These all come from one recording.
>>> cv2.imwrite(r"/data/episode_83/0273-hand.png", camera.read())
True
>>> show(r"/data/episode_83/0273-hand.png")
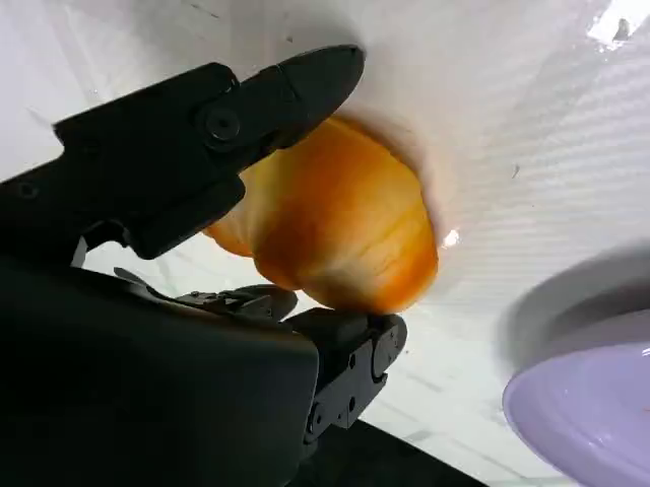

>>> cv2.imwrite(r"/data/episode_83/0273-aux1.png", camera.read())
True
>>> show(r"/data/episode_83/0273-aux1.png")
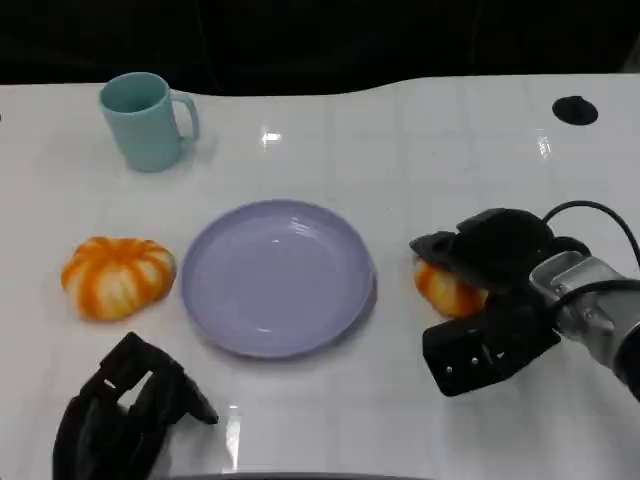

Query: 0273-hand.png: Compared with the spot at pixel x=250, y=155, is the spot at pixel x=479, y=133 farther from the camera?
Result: yes
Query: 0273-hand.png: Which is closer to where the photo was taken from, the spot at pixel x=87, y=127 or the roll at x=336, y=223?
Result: spot at pixel x=87, y=127
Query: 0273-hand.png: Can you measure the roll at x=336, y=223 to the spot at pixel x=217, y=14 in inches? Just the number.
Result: 3.1
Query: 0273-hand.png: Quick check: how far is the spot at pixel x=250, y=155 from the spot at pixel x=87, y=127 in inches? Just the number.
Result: 1.2
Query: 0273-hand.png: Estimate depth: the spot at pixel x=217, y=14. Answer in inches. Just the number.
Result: 5.0
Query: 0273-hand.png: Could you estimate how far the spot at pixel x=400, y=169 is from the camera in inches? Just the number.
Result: 5.1
